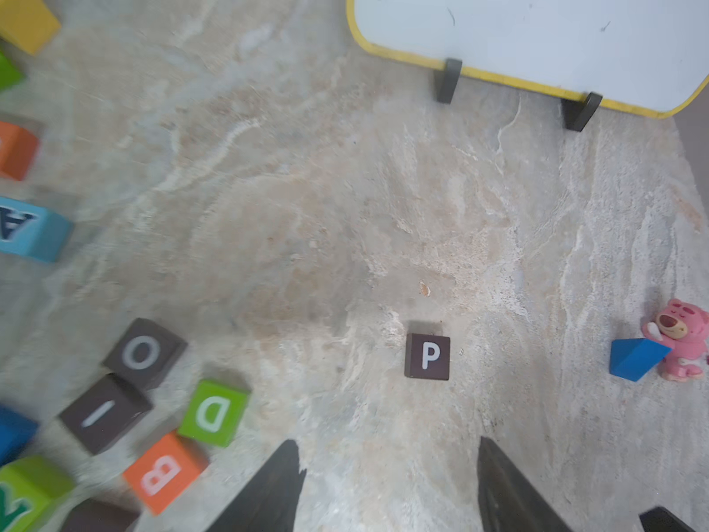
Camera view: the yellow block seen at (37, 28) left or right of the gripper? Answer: left
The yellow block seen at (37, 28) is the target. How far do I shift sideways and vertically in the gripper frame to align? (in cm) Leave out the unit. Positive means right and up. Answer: (-22.6, 13.8)
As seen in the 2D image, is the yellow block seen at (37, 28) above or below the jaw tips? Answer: above
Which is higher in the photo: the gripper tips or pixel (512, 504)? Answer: the gripper tips
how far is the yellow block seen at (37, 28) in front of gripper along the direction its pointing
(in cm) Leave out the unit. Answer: 17.8
